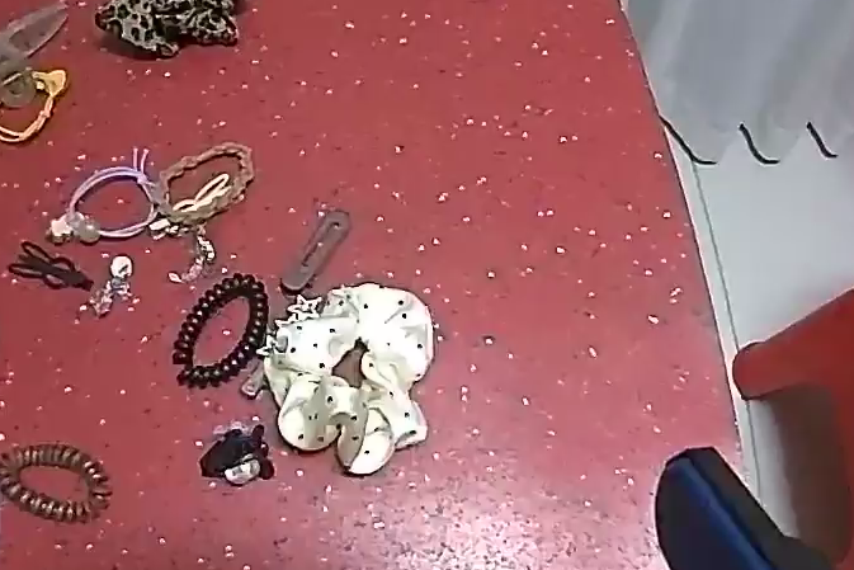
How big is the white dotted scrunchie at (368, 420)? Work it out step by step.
Real size ≈ 8.7 cm
Edges: (340, 463), (352, 285)
Apparent size = √((352 − 340)² + (463 − 285)²) = 178 px
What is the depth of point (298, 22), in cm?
48.9
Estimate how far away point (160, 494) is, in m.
0.36
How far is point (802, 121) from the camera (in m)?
0.97
